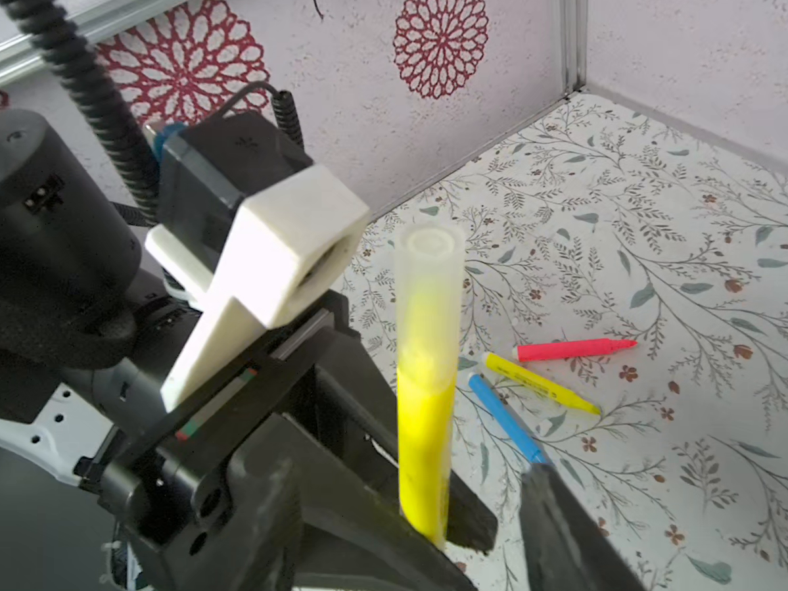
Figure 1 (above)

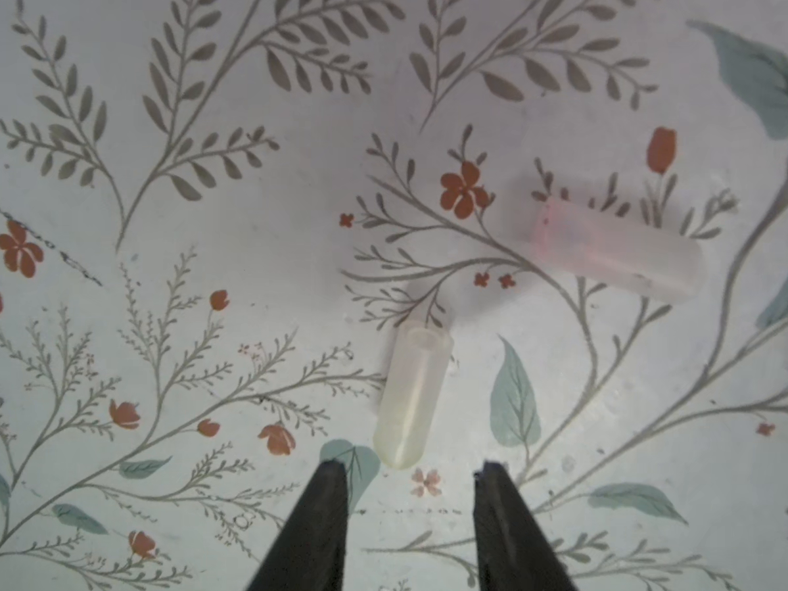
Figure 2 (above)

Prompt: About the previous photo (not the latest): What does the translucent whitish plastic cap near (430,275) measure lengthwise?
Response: Around 34 millimetres long.

